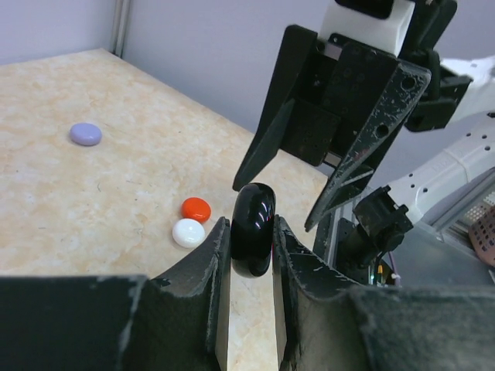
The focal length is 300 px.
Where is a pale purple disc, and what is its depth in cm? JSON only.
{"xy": [85, 134], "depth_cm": 51.3}
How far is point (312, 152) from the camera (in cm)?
25.4
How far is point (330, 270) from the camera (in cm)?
8.7
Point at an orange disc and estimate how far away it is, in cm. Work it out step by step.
Pixel: (196, 209)
Opposite edges: (182, 205), (211, 213)
Size in pixels = sqrt((211 - 182)**2 + (213 - 205)**2) = 30 px
Physical size ~ 4.9 cm
Distance = focal length * physical size / size in pixels = 300 * 4.9 / 30 = 49.0 cm
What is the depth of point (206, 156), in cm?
64.3
